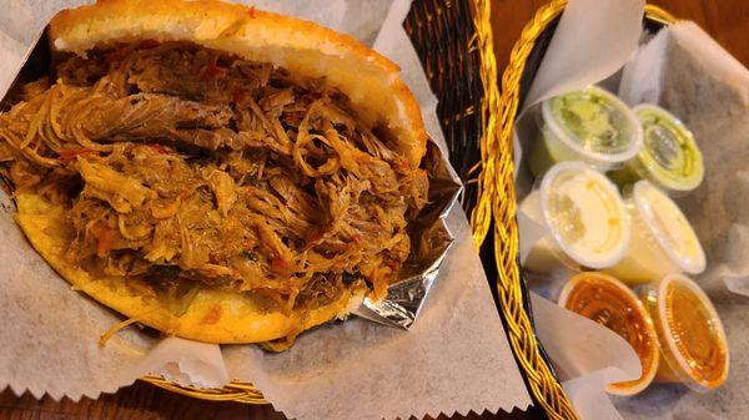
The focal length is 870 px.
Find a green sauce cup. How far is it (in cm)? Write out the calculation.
Location: (586, 131)
Opposite edges: (538, 138), (639, 125)
Size in the image = √((639 − 538)² + (138 − 125)²) = 102 px
Actual size ≈ 4.4 cm
Depth = focal length × actual size ÷ size in the image = 870 × 4.4 ÷ 102 = 37.5 cm
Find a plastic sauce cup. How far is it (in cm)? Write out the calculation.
Location: (617, 319)
Opposite edges: (583, 273), (654, 377)
Size in the image = √((654 − 583)² + (377 − 273)²) = 126 px
Actual size ≈ 5.0 cm
Depth = focal length × actual size ÷ size in the image = 870 × 5.0 ÷ 126 = 34.5 cm
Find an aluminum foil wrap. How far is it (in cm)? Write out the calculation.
Location: (422, 248)
Opposite edges: (392, 325), (447, 161)
Size in the image = √((447 − 392)² + (325 − 161)²) = 173 px
Actual size ≈ 5.6 cm
Depth = focal length × actual size ÷ size in the image = 870 × 5.6 ÷ 173 = 28.2 cm
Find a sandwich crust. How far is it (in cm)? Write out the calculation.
Location: (149, 309)
Opposite edges: (16, 219), (343, 314)
Size in the image = √((343 − 16)² + (314 − 219)²) = 341 px
Actual size ≈ 9.6 cm
Depth = focal length × actual size ÷ size in the image = 870 × 9.6 ÷ 341 = 24.5 cm
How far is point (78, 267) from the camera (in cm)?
24.1
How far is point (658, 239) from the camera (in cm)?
36.2
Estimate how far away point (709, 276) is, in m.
0.38
